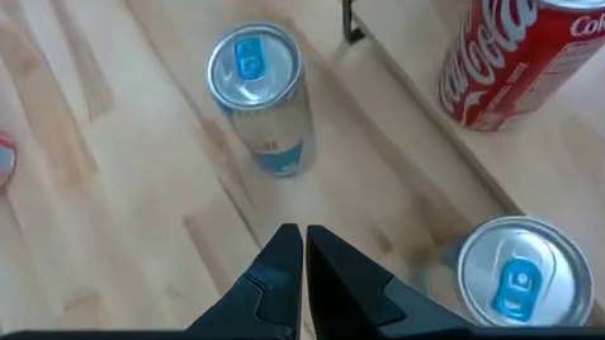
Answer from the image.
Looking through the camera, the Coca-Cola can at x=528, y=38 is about 0.186 m away.
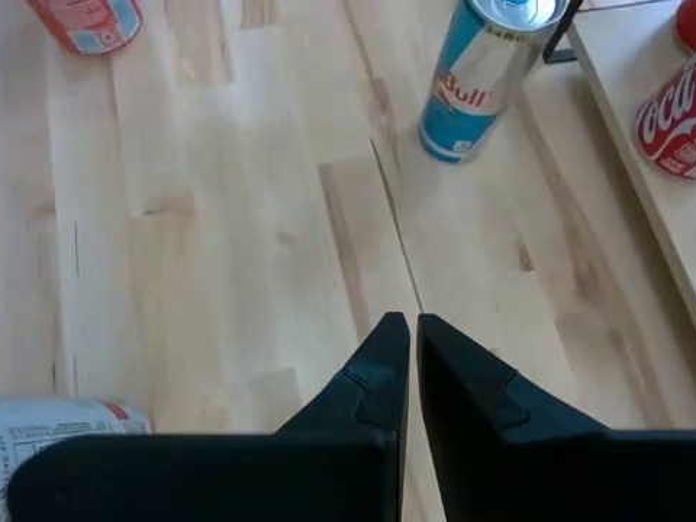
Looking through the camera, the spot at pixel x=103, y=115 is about 0.347 m away.
